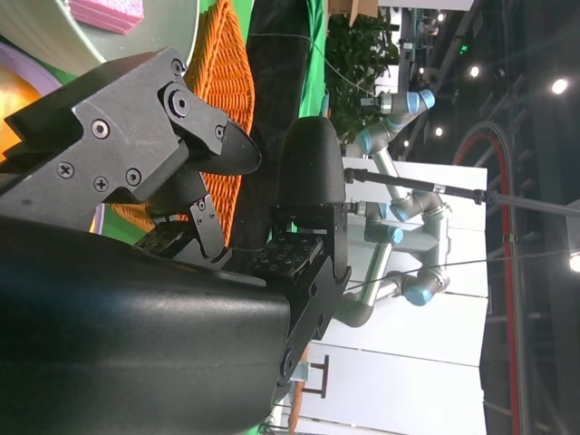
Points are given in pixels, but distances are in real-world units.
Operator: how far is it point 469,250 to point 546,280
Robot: 2.08 metres.
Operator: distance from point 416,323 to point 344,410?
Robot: 0.60 metres.
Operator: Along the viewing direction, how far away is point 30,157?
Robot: 0.09 metres.
